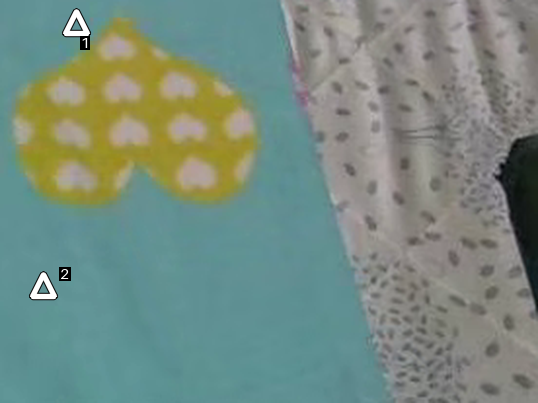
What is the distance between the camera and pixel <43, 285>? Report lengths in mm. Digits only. 365
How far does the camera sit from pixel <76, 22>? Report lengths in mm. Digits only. 446
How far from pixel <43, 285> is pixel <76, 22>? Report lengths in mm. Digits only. 164
